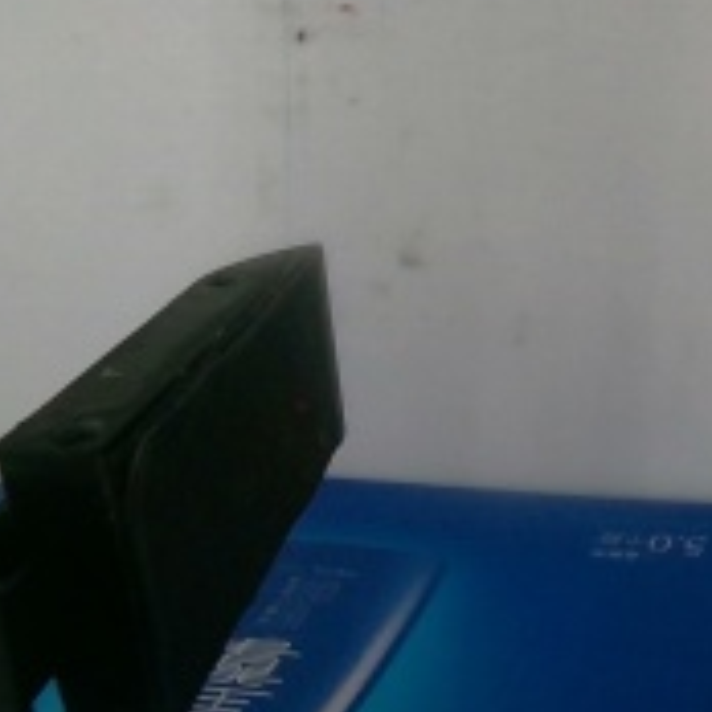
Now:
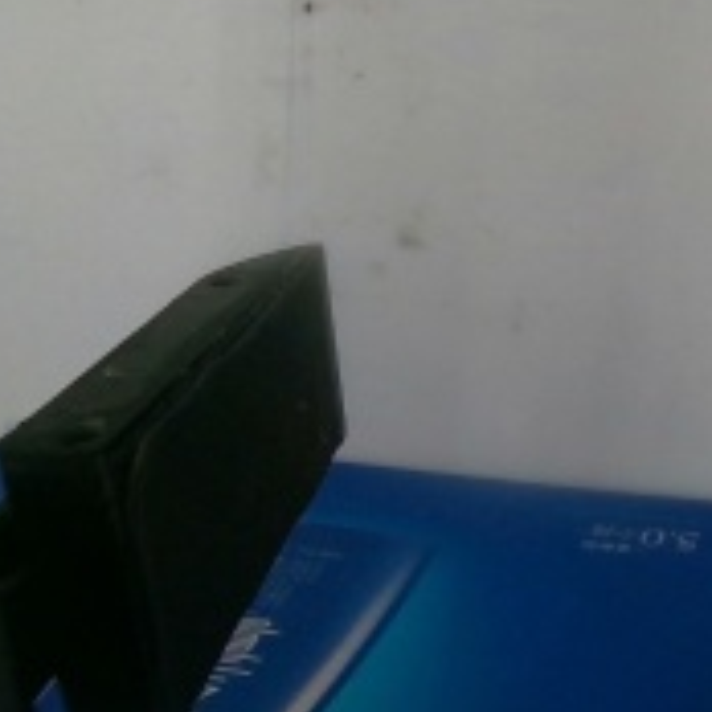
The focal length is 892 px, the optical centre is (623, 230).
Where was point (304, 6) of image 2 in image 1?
[297, 35]
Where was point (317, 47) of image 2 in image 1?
[311, 74]
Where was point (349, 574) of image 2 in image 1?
[365, 592]
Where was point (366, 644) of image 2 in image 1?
[383, 661]
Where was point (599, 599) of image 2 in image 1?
[609, 607]
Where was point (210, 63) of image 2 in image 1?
[207, 94]
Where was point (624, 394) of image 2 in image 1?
[627, 403]
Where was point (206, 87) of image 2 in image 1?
[204, 119]
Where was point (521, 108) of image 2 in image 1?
[514, 126]
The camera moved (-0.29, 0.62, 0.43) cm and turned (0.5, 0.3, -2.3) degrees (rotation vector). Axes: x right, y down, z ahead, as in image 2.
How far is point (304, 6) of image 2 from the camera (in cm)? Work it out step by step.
Same point in image 1: (297, 35)
Lens distortion: small
With the camera's turn undone = (297, 35) rotated by (-0.5, -0.3, 2.3) degrees = (300, 30)
Parallax in y = 30 − 6 = 24 px
Pixels from centre = 30 − 230 = -200 px
Depth = (focal length × move down − pixels from centre × move ahead) ÷ parallax = (892 × 0.62 − (-200) × 0.43) ÷ 24 = (553.04 − (-86)) ÷ 24 = 639.04 ÷ 24 = 26.6 cm
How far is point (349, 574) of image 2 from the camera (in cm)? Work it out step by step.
Same point in image 1: (365, 592)
Lens distortion: small
With the camera's turn undone = (365, 592) rotated by (-0.5, -0.3, 2.3) degrees = (344, 591)
Parallax in y = 591 − 574 = 17 px
Pixels from centre = 591 − 230 = 361 px
Depth = (focal length × move down − pixels from centre × move ahead) ÷ parallax = (892 × 0.62 − 361 × 0.43) ÷ 17 = (553.04 − 155.23) ÷ 17 = 397.81 ÷ 17 = 23.4 cm
